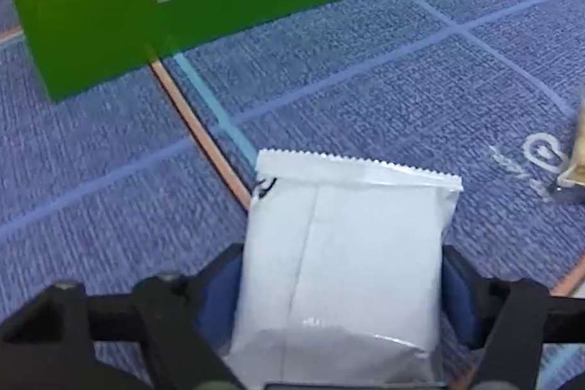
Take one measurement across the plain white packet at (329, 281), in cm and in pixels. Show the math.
Actual size ≈ 5.6 cm
Edge pixels: (241, 269), (439, 298)
Size in pixels = √((439 − 241)² + (298 − 269)²) = 200 px
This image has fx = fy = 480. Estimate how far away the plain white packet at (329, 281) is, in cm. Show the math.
Distance from the camera = focal length × actual size ÷ size in pixels = 480 × 5.6 ÷ 200 = 13.4 cm
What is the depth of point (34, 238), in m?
0.155
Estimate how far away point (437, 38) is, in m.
0.269
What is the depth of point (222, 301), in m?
0.112
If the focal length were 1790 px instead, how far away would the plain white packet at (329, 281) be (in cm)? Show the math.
Distance from the camera = focal length × actual size ÷ size in pixels = 1790 × 5.6 ÷ 200 = 50.1 cm
